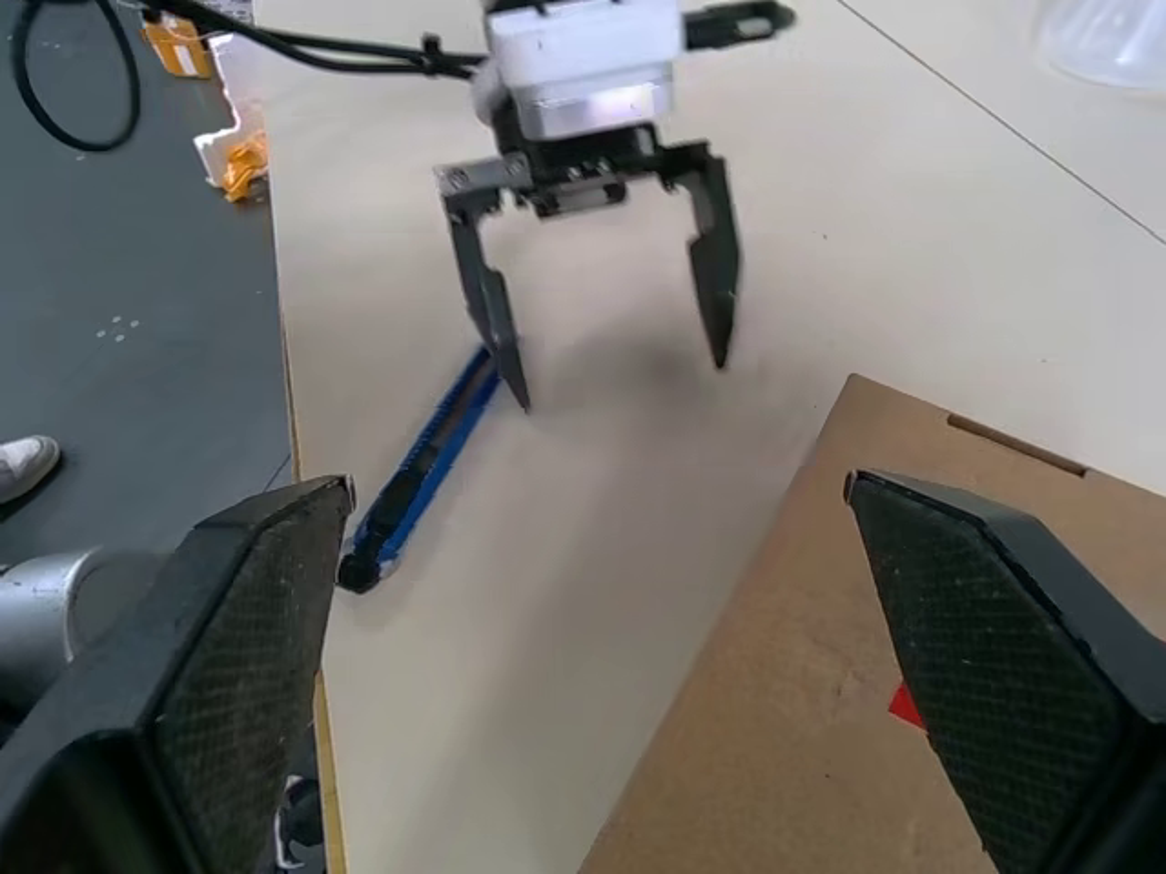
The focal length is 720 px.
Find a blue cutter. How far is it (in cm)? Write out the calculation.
Position in the image: (394, 514)
Endpoints: (402, 462), (440, 484)
Size in pixels = sqrt((440 - 402)^2 + (484 - 462)^2) = 44 px
Physical size ≈ 1.4 cm
Distance from the camera = focal length * physical size / size in pixels = 720 * 1.4 / 44 = 22.9 cm
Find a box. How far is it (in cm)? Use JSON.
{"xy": [778, 765], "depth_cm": 14.0}
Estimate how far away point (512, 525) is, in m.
0.236
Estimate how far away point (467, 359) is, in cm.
28.3
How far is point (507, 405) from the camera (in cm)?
26.8
